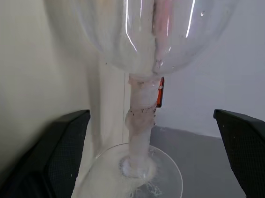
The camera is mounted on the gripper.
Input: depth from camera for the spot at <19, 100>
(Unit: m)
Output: About 0.07 meters
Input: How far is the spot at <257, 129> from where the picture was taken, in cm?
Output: About 7 centimeters
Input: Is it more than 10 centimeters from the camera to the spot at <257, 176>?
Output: No
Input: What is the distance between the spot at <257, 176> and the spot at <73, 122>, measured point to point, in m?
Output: About 0.07 meters
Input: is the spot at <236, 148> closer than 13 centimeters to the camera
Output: Yes
